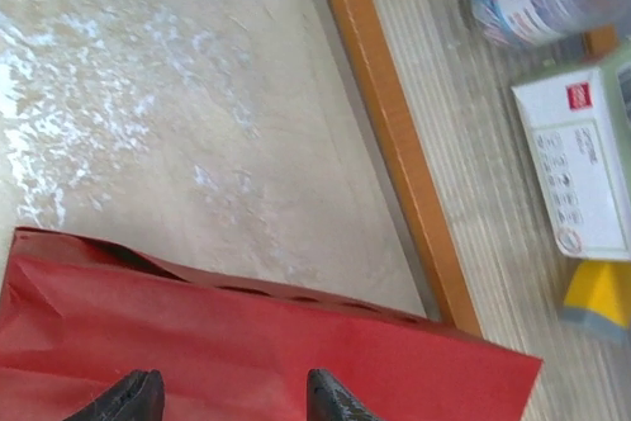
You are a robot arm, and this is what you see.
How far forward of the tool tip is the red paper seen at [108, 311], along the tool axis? The red paper seen at [108, 311]: 3.5cm.
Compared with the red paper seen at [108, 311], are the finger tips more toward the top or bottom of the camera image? The finger tips are closer to the bottom edge than the red paper seen at [108, 311].
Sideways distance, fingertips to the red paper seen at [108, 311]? My estimate is 4.3cm to the left.
